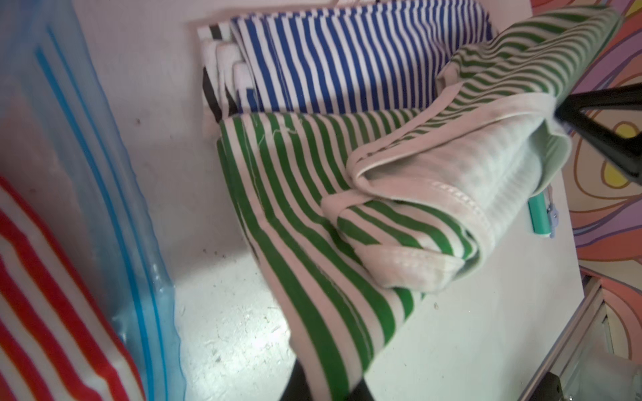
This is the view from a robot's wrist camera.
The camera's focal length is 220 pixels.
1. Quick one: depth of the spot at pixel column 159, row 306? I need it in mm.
Roughly 125 millimetres
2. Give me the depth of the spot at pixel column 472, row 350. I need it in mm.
Roughly 243 millimetres
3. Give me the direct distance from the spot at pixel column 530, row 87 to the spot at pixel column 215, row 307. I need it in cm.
Roughly 22.4 centimetres
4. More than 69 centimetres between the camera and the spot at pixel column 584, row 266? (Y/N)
N
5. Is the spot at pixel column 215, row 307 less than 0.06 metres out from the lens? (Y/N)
N
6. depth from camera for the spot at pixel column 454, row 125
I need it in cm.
Roughly 11.6 centimetres
